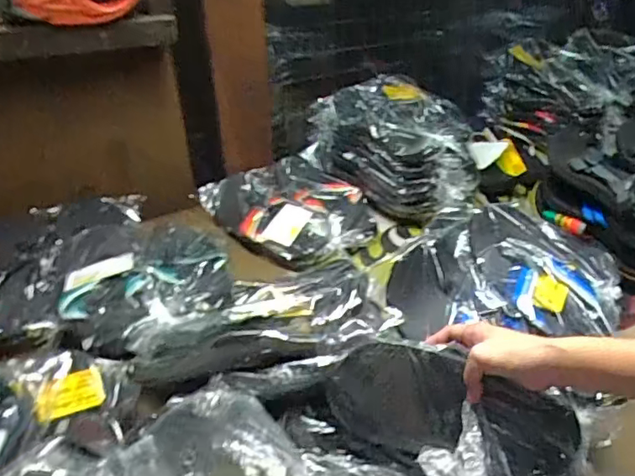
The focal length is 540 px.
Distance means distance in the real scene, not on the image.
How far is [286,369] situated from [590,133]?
3.037 feet

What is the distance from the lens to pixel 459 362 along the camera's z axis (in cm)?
52.9

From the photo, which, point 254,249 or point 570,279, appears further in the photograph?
point 254,249

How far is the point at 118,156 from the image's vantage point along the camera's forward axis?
0.97m

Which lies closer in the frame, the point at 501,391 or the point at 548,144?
the point at 501,391

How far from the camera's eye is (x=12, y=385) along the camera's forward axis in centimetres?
61.0

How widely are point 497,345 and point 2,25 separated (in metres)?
0.74

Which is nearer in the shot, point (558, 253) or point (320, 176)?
point (558, 253)

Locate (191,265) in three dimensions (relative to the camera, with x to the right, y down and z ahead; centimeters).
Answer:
(-18.3, 4.1, 84.9)

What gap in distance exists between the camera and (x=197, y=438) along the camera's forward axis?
52.8 cm

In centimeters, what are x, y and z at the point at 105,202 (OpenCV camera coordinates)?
(-35.6, -6.2, 98.9)

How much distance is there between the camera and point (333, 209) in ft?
3.17

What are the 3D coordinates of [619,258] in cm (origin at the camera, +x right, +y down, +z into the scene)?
(47.2, 3.4, 78.5)

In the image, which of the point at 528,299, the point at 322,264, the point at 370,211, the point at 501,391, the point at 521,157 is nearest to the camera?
the point at 501,391

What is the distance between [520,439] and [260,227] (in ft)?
1.83

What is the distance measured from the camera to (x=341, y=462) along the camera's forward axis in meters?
0.56

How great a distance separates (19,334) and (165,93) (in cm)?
42.3

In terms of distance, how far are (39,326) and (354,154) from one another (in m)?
0.55

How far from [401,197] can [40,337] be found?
574mm

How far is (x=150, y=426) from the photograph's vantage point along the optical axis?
0.57m

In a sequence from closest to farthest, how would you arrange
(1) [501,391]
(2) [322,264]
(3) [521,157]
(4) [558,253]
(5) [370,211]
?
(1) [501,391] < (4) [558,253] < (2) [322,264] < (5) [370,211] < (3) [521,157]

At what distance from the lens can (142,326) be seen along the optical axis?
71.3cm

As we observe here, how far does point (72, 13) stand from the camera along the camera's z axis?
30.50 inches
